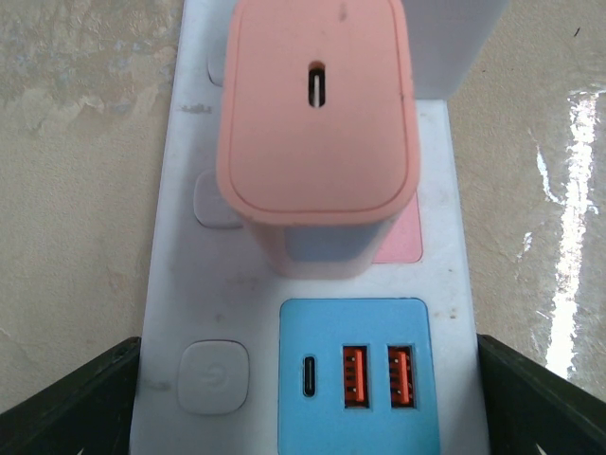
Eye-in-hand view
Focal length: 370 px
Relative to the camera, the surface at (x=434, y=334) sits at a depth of eight centimetres.
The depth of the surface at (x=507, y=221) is fourteen centimetres.
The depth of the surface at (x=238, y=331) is eight centimetres.
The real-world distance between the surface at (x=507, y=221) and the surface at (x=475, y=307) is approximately three centimetres.
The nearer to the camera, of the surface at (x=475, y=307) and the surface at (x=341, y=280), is the surface at (x=341, y=280).
